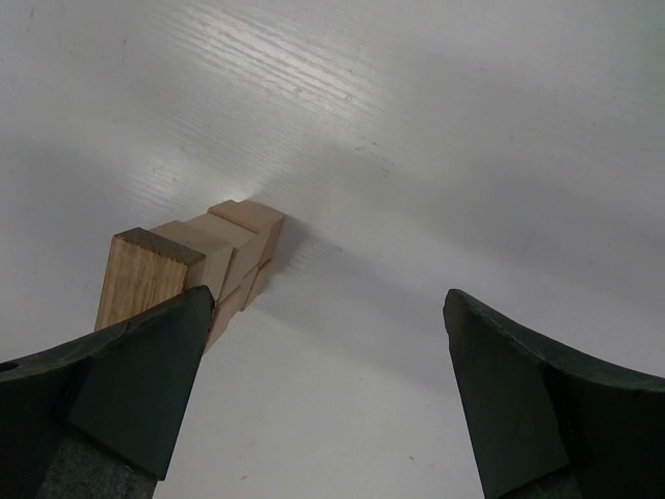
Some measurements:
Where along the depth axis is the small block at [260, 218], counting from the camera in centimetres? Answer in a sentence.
The camera is separated from the small block at [260, 218] by 23.1cm.
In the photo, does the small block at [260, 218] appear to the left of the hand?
yes
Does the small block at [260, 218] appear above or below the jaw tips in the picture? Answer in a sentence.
The small block at [260, 218] appears above the jaw tips in the picture.
